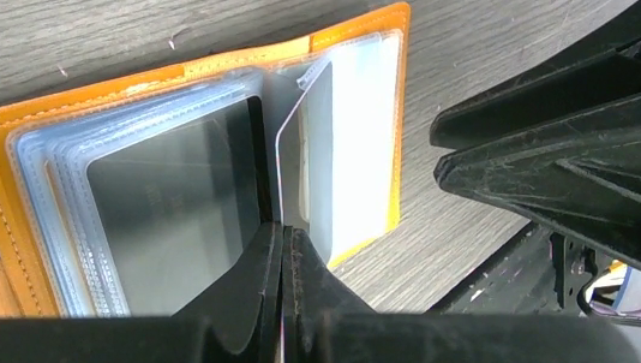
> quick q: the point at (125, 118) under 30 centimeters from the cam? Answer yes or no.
yes
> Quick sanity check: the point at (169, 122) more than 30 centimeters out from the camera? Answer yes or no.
no
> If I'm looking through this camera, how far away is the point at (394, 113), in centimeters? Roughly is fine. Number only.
20
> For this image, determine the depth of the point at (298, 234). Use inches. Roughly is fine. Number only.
5
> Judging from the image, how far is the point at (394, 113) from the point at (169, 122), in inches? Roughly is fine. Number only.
4
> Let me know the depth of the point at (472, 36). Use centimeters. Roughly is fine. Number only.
27
